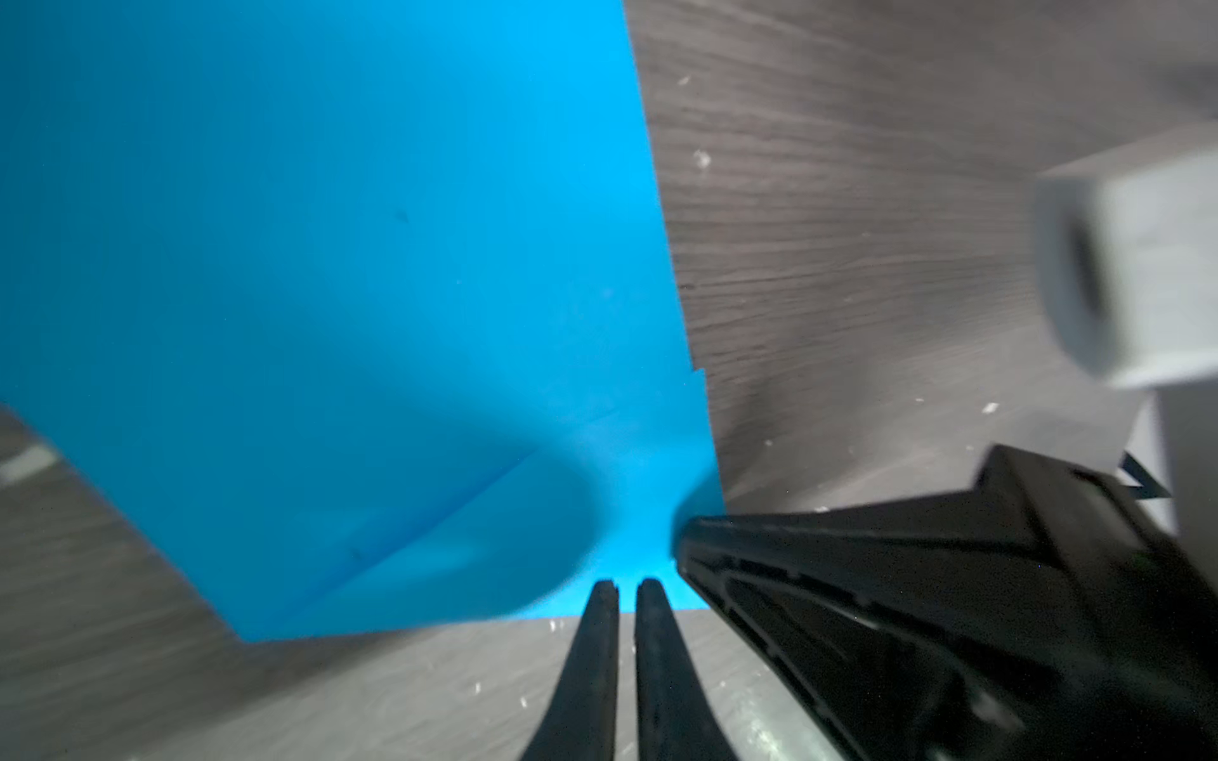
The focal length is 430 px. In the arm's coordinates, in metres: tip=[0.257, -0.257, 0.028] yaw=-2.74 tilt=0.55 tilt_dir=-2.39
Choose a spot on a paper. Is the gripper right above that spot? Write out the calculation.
Paper: at (330, 297)
Where the gripper would land: (579, 552)
Error right in the image ≈ -0.044 m
Error up in the image ≈ 0.065 m
Image right, in the arm's axes = (cos(yaw), sin(yaw)) = (cos(-2.74), sin(-2.74)) = (-0.920, -0.391)
Image up, in the arm's axes = (-sin(yaw), cos(yaw)) = (0.391, -0.920)
Move = error right * image right + error up * image up = -0.044 * (-0.920, -0.391) + 0.065 * (0.391, -0.920) = (0.066, -0.043) m
Goal = tip + move = (0.257, -0.257) + (0.066, -0.043) = (0.323, -0.300) m
Distance to move = sqrt(0.066^2 + (-0.043)^2) = 0.079 m
Lined up (within 0.02 m)? 0.079 >= 0.02, so no
